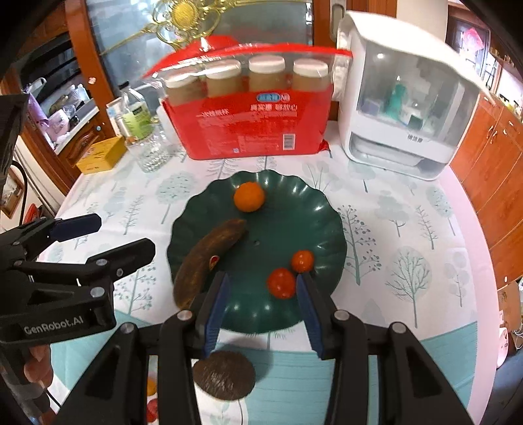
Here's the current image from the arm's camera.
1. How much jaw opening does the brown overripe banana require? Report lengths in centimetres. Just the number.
3.8
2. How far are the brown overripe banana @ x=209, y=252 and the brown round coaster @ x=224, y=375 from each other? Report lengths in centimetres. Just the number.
14.3
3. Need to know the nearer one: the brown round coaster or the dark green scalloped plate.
brown round coaster
